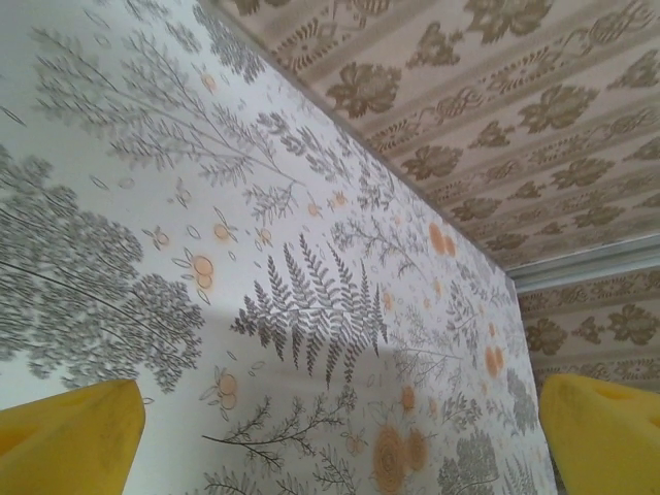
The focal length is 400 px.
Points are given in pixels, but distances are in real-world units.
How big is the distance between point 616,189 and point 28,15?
2.040 ft

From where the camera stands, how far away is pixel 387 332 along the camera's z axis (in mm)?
330

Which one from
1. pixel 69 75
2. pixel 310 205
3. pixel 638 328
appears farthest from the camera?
pixel 638 328

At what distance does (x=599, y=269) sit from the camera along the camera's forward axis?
69.6 centimetres

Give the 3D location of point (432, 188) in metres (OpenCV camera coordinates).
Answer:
(0.128, -0.078, 0.520)

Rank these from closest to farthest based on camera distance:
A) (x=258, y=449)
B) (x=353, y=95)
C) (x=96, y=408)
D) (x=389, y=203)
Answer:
(x=96, y=408)
(x=258, y=449)
(x=353, y=95)
(x=389, y=203)

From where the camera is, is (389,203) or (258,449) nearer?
(258,449)

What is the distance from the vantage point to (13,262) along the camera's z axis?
140 mm

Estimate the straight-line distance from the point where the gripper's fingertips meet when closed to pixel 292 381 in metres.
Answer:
0.15

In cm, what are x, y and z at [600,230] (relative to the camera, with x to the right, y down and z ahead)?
(42.9, -2.8, 63.8)

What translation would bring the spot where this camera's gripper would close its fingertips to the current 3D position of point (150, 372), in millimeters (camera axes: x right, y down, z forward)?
(-79, 18, 74)

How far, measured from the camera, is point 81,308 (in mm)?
153

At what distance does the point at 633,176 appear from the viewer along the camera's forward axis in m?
0.51

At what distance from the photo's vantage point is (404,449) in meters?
0.30

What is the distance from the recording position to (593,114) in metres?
0.41

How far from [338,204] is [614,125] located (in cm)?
32.0

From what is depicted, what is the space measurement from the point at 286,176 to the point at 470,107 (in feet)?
0.72

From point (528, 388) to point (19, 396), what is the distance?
0.67 metres

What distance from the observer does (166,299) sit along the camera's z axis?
18.3 cm

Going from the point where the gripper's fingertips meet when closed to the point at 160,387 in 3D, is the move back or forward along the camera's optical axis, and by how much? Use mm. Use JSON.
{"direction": "forward", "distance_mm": 76}

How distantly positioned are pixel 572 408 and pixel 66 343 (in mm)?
161

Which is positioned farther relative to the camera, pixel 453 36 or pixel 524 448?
pixel 524 448

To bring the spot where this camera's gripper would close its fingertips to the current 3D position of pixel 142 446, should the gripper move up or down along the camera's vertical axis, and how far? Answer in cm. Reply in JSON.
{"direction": "down", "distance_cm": 4.4}

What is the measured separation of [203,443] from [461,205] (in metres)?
0.47

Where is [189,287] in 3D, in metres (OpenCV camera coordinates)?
(-0.070, 0.019, 0.194)

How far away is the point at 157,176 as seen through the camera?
19.6 centimetres

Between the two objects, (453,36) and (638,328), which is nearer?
(453,36)
